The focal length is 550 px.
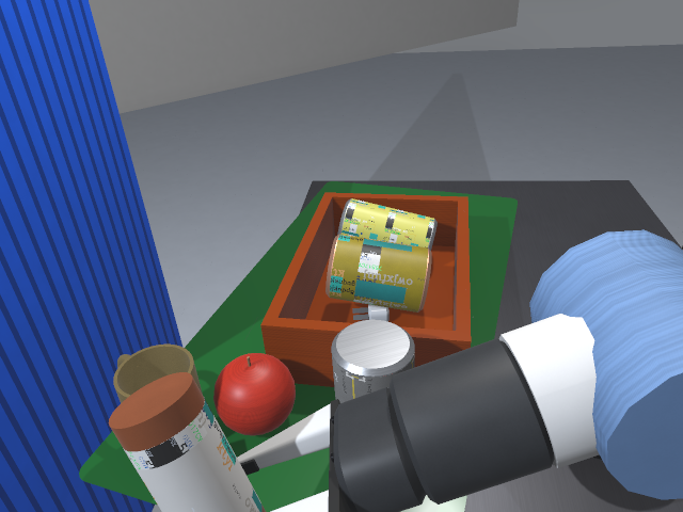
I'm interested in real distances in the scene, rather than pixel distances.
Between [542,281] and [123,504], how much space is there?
38.95 inches

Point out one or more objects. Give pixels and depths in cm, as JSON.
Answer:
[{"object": "can", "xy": [379, 272], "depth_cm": 58.7}, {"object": "plug", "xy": [372, 313], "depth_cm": 62.7}]

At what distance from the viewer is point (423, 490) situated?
27.9cm

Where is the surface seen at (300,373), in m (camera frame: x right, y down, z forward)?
(-0.042, 0.120, 0.559)

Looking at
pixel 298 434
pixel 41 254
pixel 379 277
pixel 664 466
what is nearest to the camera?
pixel 664 466

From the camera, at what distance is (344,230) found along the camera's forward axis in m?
0.706

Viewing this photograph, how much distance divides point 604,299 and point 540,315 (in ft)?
0.161

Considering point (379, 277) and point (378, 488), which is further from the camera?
point (379, 277)

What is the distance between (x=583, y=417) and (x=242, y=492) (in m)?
0.187

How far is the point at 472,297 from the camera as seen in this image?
0.677m

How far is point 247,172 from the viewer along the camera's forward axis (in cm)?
266.4

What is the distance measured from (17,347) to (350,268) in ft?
1.608

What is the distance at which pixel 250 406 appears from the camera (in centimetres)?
47.4

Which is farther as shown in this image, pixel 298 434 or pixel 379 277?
pixel 379 277

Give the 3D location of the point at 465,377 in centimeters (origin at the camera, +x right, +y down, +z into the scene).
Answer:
(6.4, 6.2, 28.1)

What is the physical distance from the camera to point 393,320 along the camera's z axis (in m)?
0.642

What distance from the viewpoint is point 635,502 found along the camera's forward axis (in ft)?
1.430

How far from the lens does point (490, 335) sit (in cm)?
61.5
